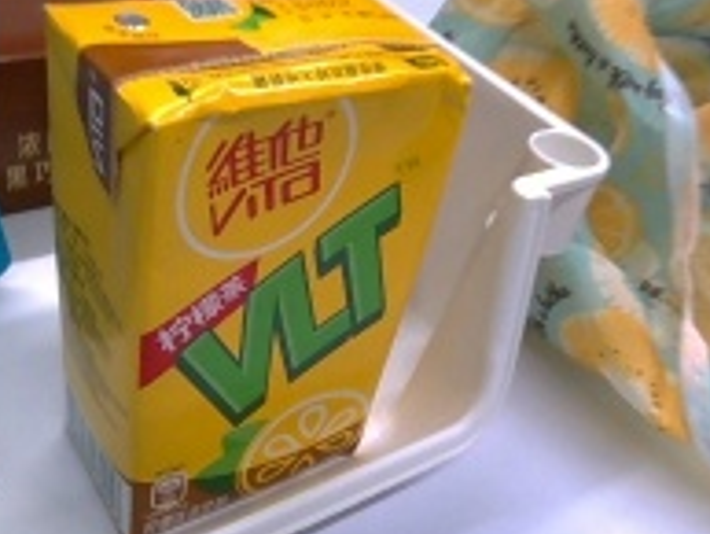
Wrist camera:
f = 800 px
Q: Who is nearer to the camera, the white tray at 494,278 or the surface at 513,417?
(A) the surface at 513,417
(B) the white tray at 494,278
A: (B) the white tray at 494,278
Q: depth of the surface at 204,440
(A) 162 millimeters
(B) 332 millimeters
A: (A) 162 millimeters
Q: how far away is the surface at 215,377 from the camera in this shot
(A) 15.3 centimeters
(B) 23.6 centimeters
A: (A) 15.3 centimeters
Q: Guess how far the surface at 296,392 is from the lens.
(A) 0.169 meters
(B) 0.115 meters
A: (A) 0.169 meters
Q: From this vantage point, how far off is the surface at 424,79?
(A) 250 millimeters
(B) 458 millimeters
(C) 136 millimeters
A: (C) 136 millimeters
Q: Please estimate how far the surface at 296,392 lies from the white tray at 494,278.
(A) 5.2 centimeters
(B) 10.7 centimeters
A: (A) 5.2 centimeters
